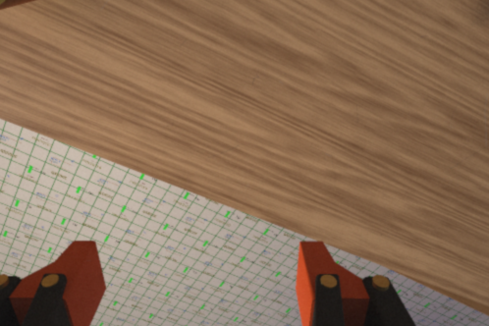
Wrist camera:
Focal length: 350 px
Prompt: Estimate how much forward motion is left before the fingertips draw even with the surface at (x=445, y=166). Use cm. Roughly is fine. Digits only.
Response: 9

Prompt: Check the wrist cam and decide if the hand goes up or down to aim at the surface at (x=430, y=81).
Response: up

Prompt: In the wrist-mounted camera's picture, how far above or below the tool's aim does the surface at (x=210, y=58) appear? Use cm. Roughly is fine.
Response: up by 6

Prompt: Where's the surface at (x=445, y=166) relative to the claw, left or right?
Response: right

Prompt: Before grasping the surface at (x=430, y=81), does the gripper need to go left? Write 1 for yes and 0 for no.
Response: 0

Prompt: Forward gap along the tool axis between gripper tips and the surface at (x=210, y=58)? Use cm. Roughly is fine. Digits only.
Response: 8

Prompt: What's the forward offset of the surface at (x=430, y=81) from the fingertips along the tool axis? Use cm. Roughly is fine. Digits only.
Response: 9

